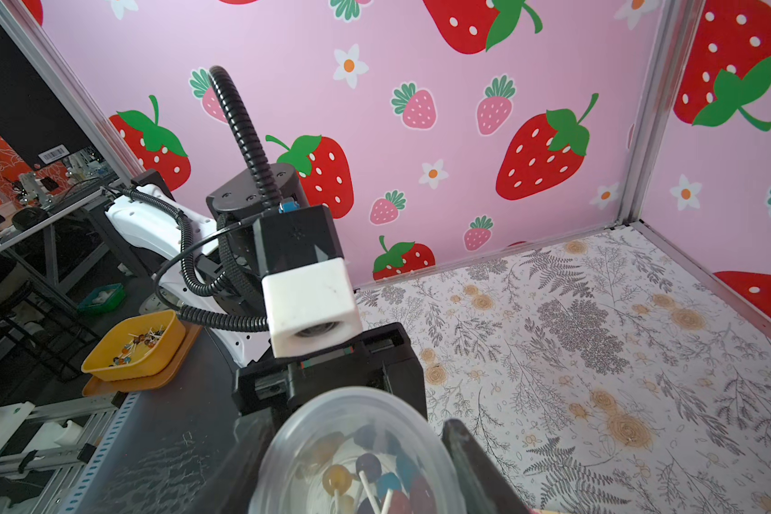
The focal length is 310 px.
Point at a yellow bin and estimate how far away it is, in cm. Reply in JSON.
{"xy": [152, 362], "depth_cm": 73.8}
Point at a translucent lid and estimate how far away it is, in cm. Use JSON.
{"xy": [312, 447], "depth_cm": 9.5}
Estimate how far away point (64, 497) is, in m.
0.604
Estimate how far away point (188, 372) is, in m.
0.746
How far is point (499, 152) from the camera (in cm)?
63.6
